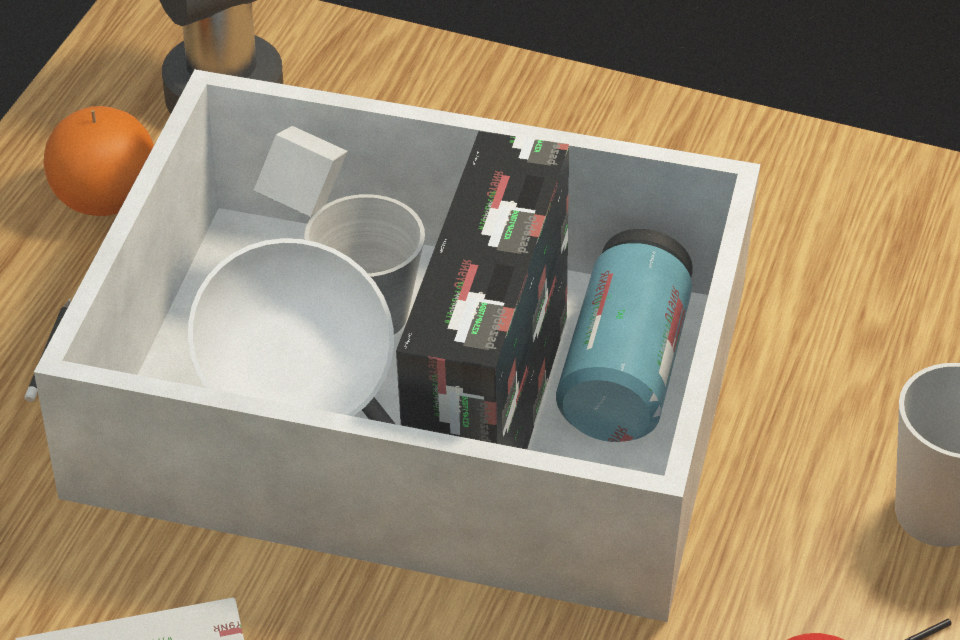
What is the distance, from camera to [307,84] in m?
1.720

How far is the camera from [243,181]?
158.9cm

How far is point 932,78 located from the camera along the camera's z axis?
3.131 metres

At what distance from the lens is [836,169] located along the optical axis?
5.438 feet

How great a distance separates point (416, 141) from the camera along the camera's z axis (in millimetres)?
1521

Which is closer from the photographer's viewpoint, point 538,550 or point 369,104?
point 538,550

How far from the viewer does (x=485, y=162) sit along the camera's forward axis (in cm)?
141.1

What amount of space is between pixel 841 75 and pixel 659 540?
193.3cm

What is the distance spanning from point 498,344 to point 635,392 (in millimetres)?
150

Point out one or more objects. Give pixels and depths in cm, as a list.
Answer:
- cube (300, 170): 146.8 cm
- box (491, 297): 132.4 cm

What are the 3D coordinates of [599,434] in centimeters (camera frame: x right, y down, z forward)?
(7.9, 7.5, 144.8)

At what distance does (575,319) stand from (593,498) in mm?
266

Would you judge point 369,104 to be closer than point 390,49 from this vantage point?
Yes

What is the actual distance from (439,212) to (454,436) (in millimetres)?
297

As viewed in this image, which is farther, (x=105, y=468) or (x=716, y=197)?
(x=716, y=197)

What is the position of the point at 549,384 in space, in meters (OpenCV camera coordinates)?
(0.047, 0.044, 1.495)

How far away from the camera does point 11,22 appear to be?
3.196 meters

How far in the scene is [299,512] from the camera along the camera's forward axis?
1.371 meters
